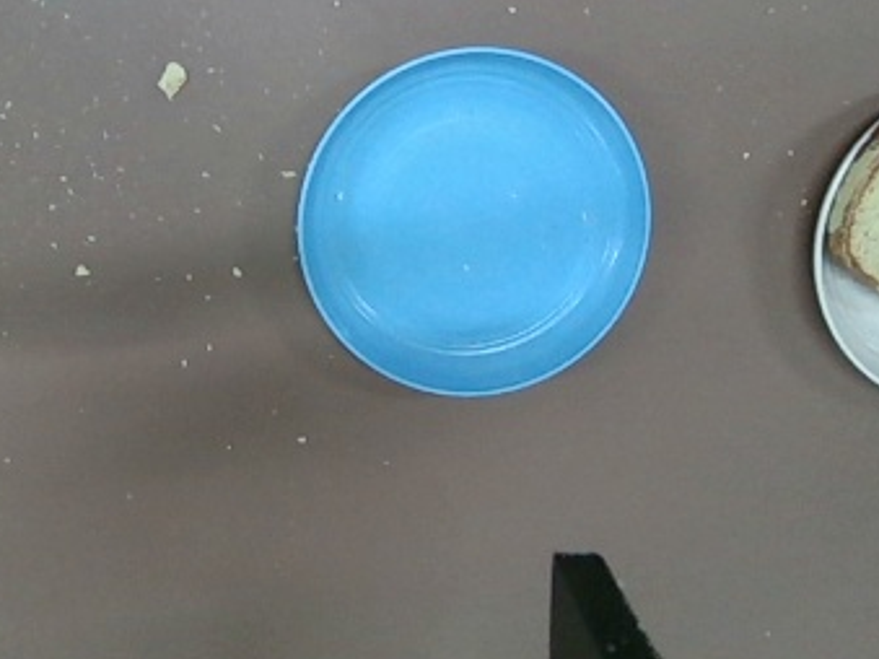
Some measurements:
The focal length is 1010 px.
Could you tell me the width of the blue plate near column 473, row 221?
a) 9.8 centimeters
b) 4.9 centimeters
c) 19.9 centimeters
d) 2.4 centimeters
c
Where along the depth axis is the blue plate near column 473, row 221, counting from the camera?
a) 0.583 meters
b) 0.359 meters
a
